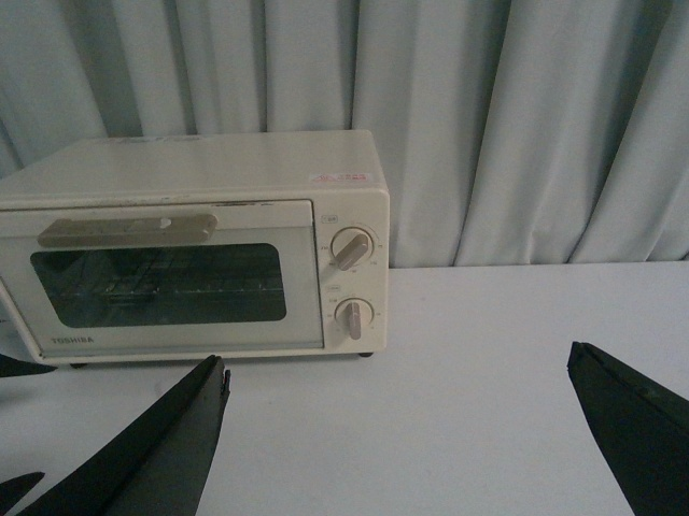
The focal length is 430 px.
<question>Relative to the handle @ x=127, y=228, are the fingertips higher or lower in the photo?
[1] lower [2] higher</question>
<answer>1</answer>
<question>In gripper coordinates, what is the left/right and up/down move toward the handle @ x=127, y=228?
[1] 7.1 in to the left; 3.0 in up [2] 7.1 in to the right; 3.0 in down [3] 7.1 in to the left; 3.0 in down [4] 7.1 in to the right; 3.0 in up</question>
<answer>3</answer>
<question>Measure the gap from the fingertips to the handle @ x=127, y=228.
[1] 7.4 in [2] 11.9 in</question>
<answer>2</answer>
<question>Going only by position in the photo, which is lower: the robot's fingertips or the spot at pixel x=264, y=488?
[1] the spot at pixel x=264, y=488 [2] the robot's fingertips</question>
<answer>1</answer>
